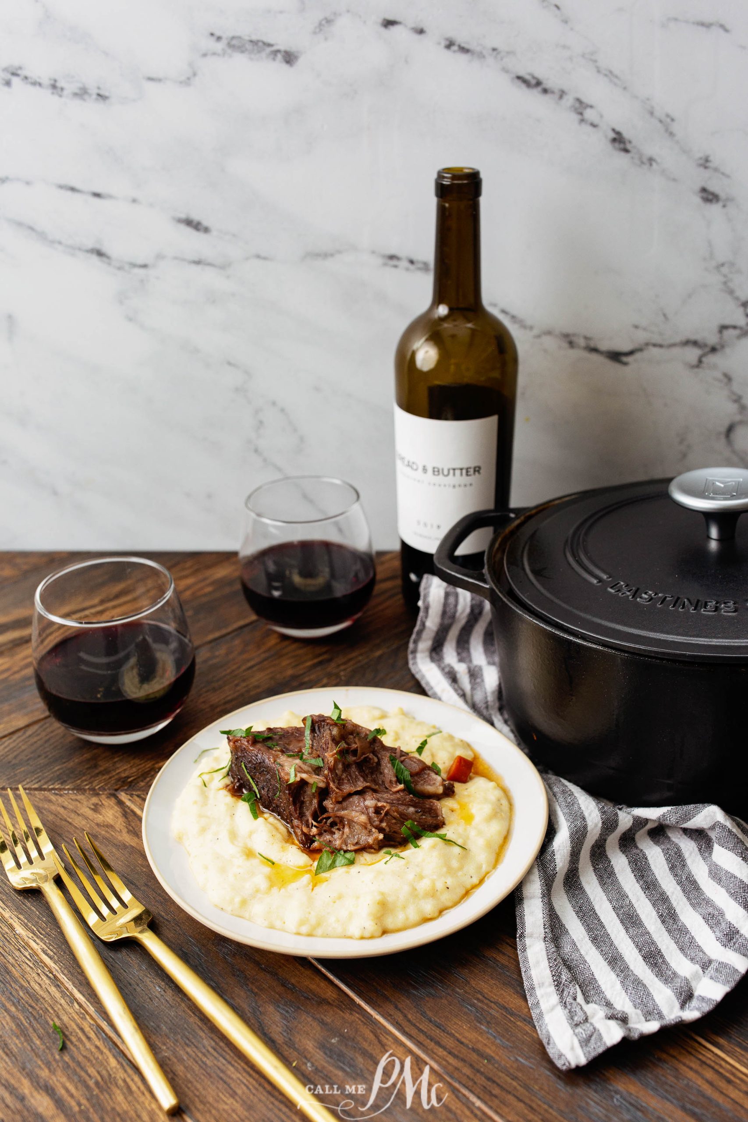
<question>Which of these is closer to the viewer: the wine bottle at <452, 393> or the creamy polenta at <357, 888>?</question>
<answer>the creamy polenta</answer>
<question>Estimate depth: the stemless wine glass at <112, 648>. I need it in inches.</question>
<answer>33 inches</answer>
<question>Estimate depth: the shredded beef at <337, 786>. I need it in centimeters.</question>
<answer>77 centimeters</answer>
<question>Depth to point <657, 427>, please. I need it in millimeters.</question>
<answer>1023 millimeters</answer>
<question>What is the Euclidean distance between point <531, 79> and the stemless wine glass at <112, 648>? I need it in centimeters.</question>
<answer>48 centimeters</answer>
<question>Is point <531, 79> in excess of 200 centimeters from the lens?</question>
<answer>no</answer>
